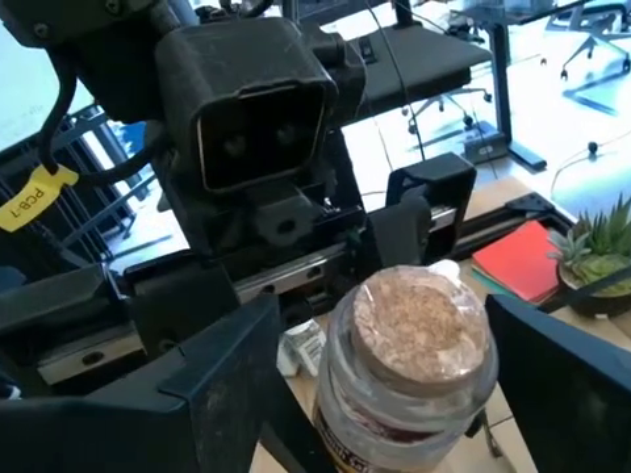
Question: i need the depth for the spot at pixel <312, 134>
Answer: ~0.153 metres.

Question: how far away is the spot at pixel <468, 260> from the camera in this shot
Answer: ~0.692 metres.

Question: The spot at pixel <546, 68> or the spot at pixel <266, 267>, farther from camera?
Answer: The spot at pixel <546, 68>.

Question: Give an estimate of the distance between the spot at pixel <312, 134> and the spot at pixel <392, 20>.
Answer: ~1.455 metres.

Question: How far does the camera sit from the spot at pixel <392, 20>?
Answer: ~1.408 metres.

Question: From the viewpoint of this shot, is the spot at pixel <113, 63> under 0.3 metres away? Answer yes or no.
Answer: Yes.

